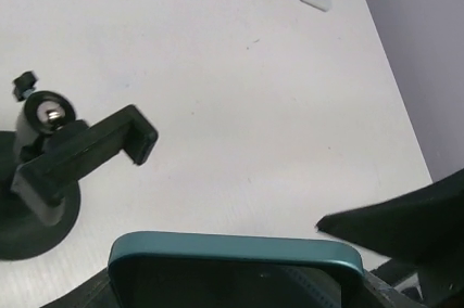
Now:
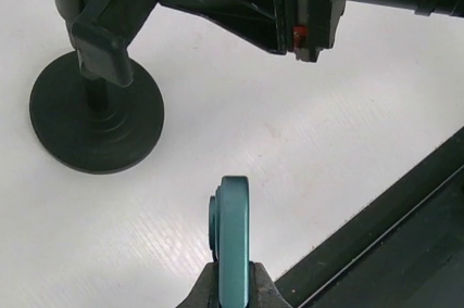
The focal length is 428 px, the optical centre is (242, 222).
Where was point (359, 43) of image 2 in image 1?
[271, 199]
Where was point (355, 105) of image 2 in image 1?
hidden
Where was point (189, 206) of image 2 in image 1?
out of view
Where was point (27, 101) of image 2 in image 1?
out of view
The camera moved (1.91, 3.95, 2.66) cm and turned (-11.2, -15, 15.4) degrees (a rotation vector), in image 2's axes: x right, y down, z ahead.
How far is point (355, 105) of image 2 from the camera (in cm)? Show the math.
Same point in image 1: hidden, so can't triangulate
Depth by eye: about 44.4 cm
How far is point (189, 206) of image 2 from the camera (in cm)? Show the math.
Same point in image 1: out of view, so can't triangulate
Depth by eye: about 38.2 cm
